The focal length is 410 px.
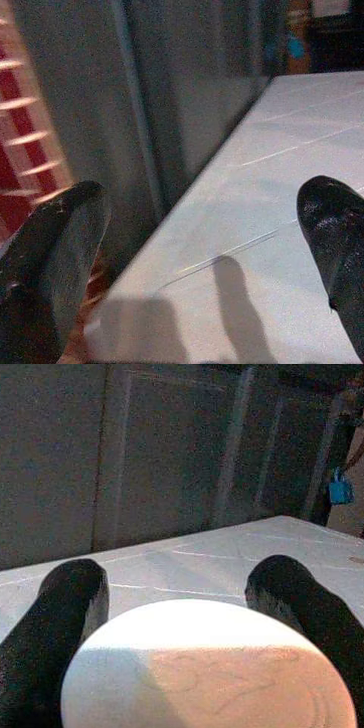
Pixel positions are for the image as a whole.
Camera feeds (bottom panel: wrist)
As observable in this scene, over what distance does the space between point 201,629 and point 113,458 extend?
15.99 inches

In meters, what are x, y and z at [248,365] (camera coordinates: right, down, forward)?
(0.090, -0.246, 0.567)

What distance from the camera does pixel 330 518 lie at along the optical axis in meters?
0.982

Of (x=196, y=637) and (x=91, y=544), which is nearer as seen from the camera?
(x=196, y=637)

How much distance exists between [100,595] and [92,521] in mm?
372

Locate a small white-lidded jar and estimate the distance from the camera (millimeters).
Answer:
(208, 694), 57 millimeters

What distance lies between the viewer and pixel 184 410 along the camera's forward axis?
51.1cm

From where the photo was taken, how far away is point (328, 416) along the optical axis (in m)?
0.815

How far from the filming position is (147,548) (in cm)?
49.9

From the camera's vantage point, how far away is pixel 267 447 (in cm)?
68.4

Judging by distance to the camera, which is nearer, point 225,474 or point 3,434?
point 3,434

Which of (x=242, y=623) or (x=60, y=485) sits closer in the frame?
(x=242, y=623)

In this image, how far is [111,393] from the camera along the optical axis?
41.7cm

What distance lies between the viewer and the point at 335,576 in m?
0.524

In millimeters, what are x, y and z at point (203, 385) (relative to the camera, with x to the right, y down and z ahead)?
(26, -204, 522)

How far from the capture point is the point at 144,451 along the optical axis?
1.576ft
